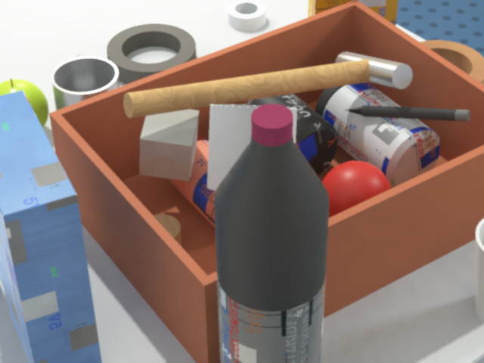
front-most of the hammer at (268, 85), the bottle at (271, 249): bottle
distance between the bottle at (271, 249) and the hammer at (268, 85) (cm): 34.9
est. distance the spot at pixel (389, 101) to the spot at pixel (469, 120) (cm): 8.9
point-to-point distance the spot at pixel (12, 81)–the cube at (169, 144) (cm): 25.6
